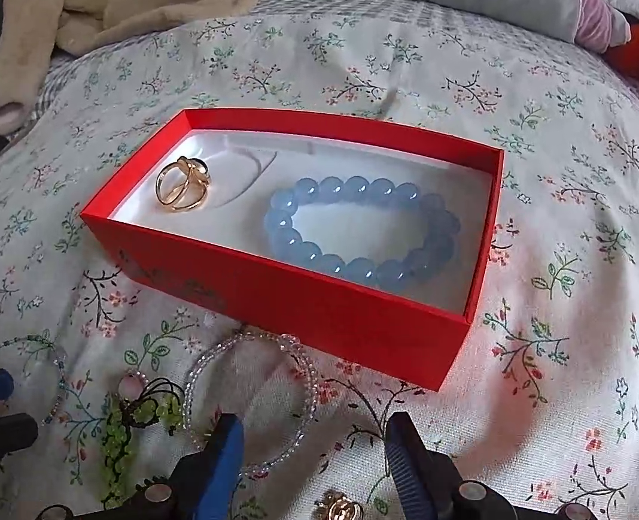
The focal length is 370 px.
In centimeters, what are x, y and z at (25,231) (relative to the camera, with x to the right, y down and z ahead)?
(-24.3, -3.7, 23.7)

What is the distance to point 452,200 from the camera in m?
0.14

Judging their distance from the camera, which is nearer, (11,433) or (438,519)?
(438,519)

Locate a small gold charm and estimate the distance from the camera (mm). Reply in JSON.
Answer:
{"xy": [341, 515], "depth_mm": 107}

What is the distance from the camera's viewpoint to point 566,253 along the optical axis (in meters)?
0.18

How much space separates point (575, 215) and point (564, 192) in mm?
22

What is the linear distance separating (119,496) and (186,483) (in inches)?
3.29

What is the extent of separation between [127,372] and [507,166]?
25.9 cm

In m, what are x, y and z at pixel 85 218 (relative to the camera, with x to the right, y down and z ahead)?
(-0.113, -0.025, 0.155)

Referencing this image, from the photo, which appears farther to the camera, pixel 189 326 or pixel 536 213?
pixel 536 213

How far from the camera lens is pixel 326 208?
6.17 inches

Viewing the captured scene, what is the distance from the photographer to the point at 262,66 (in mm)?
369

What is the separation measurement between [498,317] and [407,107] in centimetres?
20.7

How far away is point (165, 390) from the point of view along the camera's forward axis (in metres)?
0.15

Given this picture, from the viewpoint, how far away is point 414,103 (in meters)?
0.30

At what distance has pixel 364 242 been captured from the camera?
142mm

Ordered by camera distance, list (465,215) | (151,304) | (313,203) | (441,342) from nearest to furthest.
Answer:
(441,342) → (465,215) → (313,203) → (151,304)

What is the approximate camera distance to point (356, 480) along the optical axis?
0.12 m
